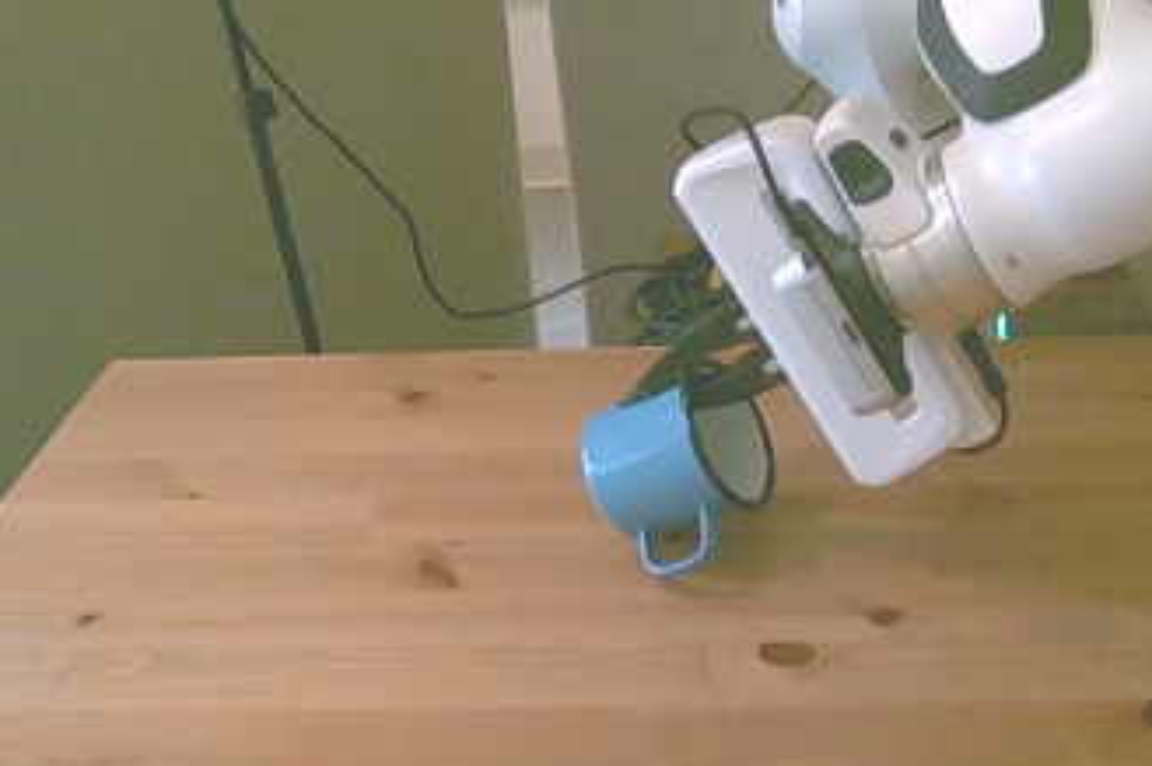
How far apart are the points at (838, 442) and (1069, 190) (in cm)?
18.5
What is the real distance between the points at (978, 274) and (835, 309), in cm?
8.4
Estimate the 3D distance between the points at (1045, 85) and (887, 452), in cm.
20.4
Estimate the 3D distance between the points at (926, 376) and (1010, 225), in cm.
9.8
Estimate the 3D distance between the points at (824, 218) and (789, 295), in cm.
4.9
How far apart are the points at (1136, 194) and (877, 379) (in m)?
0.164
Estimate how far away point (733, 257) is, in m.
0.695
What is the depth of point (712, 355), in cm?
73.1
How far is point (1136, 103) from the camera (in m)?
0.600
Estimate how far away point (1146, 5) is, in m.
0.625
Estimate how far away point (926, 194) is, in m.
0.645
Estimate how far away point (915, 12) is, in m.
0.665
